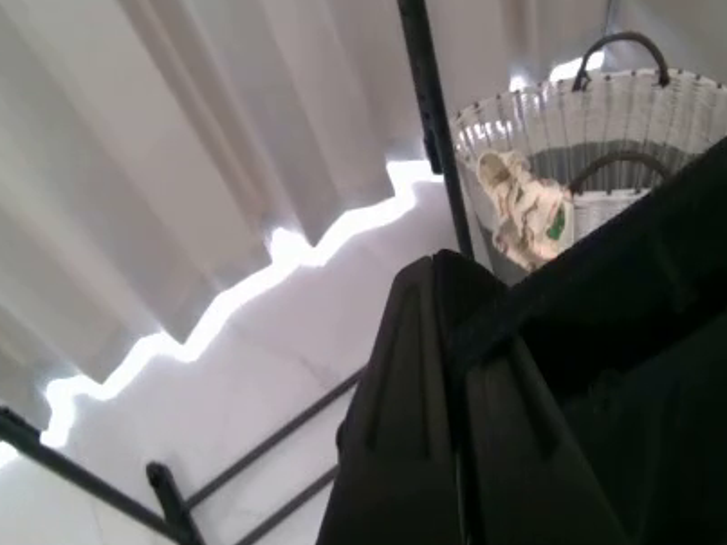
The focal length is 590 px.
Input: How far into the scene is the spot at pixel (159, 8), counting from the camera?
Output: 37.1 inches.
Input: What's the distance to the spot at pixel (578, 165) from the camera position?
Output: 44.5 inches.
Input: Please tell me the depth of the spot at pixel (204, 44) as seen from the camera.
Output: 39.7 inches.
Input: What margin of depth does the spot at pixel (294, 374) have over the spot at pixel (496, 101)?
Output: 10.6 inches.
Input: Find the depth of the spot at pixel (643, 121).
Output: 40.5 inches.
